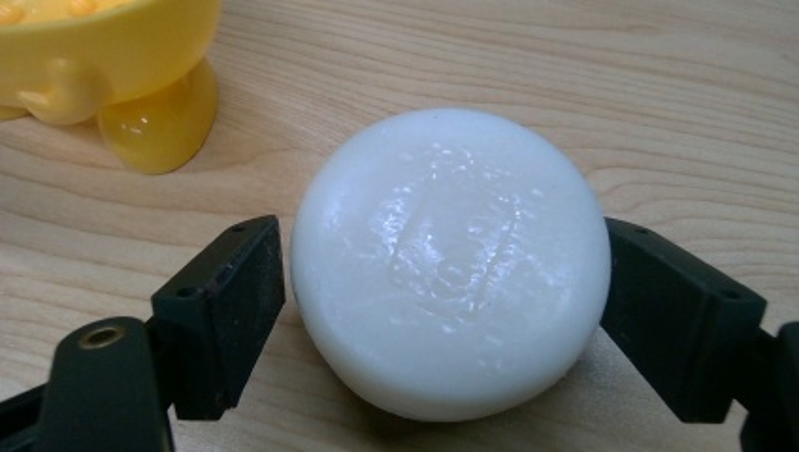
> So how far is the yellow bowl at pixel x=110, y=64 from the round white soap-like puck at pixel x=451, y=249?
0.082m
